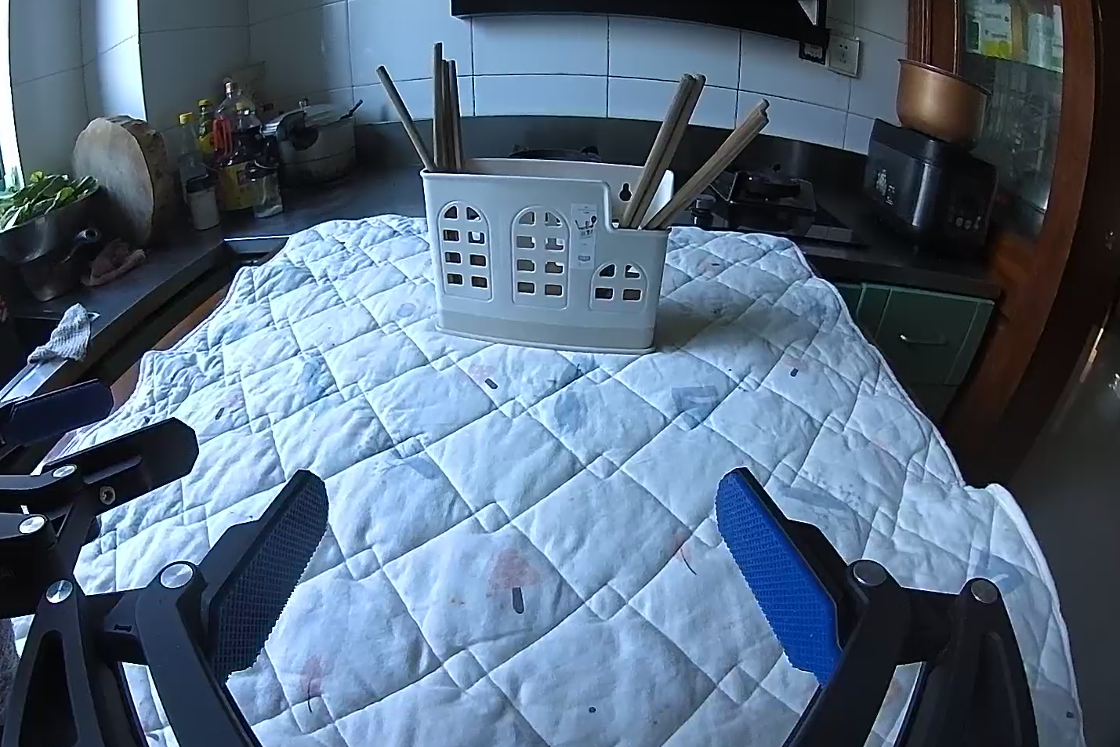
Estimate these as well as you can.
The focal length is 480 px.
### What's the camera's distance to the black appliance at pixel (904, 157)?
About 0.670 meters

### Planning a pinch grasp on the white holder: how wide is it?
About 0.187 meters

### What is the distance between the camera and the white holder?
About 0.369 meters

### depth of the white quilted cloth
About 0.283 meters

